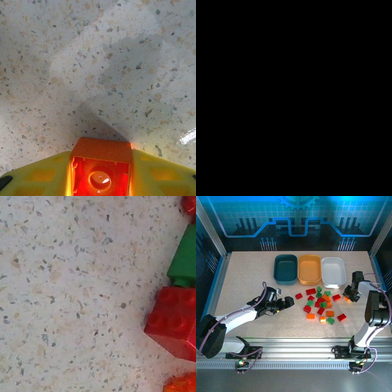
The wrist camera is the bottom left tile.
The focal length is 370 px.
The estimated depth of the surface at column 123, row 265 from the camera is 200 mm.
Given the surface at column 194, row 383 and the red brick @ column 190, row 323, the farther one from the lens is the surface at column 194, row 383.
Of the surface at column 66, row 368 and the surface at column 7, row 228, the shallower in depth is the surface at column 7, row 228.
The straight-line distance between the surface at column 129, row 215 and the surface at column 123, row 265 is 28 mm.
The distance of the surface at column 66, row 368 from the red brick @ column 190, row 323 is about 69 mm.
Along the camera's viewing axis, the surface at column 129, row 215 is 201 mm out.
